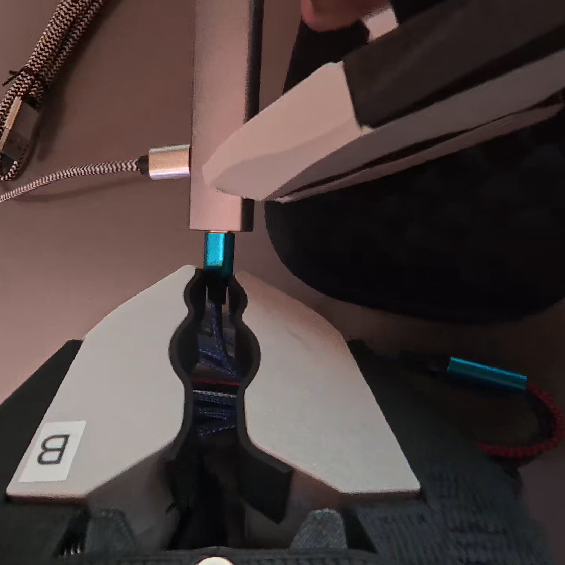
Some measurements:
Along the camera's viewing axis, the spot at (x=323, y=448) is 0.074 m out.
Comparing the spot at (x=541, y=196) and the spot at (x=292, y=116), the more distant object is the spot at (x=541, y=196).
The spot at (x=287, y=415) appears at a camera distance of 0.080 m.
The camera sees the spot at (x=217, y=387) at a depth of 0.173 m.
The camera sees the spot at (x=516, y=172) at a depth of 0.162 m.
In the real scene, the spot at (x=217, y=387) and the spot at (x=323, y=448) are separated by 0.107 m, point to point.
